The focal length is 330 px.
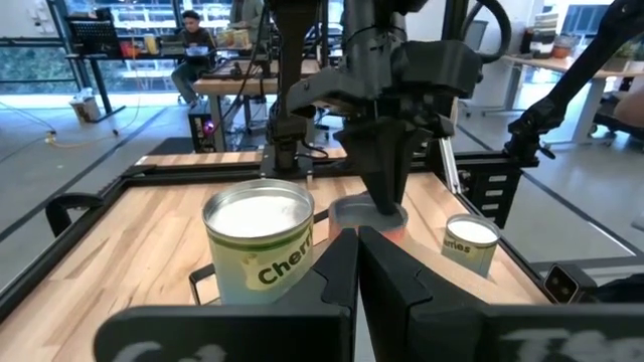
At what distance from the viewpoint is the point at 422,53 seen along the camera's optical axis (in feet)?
0.816

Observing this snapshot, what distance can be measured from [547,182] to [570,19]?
2343 millimetres

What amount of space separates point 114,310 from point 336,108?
1.370ft

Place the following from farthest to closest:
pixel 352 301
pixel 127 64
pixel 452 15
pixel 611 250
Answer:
1. pixel 127 64
2. pixel 611 250
3. pixel 452 15
4. pixel 352 301

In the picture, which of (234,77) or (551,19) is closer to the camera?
(234,77)

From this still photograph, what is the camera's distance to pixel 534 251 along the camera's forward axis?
5.980ft

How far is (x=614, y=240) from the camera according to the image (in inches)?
75.59

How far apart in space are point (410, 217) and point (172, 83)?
464.3cm

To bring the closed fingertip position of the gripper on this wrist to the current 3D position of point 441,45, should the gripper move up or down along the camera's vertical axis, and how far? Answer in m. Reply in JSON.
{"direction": "up", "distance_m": 0.122}

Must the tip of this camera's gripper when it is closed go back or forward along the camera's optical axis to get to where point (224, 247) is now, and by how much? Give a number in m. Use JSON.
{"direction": "forward", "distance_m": 0.071}

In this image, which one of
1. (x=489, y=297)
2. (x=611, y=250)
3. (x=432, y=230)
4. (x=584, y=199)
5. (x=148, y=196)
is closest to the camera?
(x=489, y=297)

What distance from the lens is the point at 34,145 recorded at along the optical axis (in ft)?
10.936

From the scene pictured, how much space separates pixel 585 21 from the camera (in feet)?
12.019

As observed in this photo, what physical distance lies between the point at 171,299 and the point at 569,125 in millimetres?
4038

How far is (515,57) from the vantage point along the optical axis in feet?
12.131

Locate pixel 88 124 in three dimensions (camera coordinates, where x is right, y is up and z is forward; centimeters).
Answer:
(-291.2, 74.1, 396.5)

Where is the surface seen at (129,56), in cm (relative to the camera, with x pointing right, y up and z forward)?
(-238.4, 155.5, 393.1)

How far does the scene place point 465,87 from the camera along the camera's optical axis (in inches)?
9.72

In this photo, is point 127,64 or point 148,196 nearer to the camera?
point 148,196

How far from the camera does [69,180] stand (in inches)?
105.19

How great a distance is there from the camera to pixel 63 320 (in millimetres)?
421

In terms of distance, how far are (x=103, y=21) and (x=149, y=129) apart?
133.9 cm

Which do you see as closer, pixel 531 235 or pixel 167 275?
pixel 167 275

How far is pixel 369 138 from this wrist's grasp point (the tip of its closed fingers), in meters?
0.169

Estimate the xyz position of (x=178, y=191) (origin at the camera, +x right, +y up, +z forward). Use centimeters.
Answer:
(-33.0, -1.6, 73.1)

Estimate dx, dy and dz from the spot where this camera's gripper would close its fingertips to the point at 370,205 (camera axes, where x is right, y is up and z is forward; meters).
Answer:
(0.029, 0.001, 0.173)
